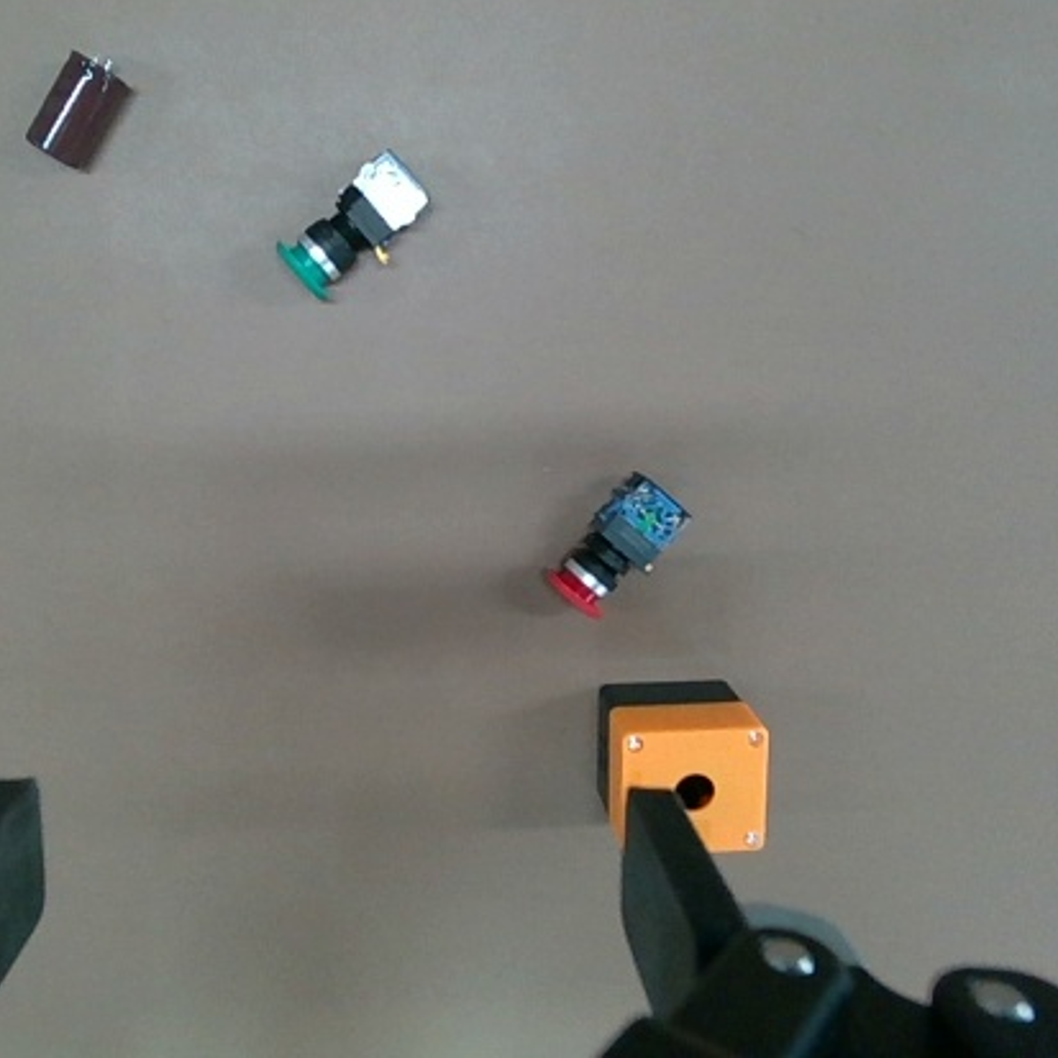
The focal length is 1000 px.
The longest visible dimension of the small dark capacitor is 53 mm.
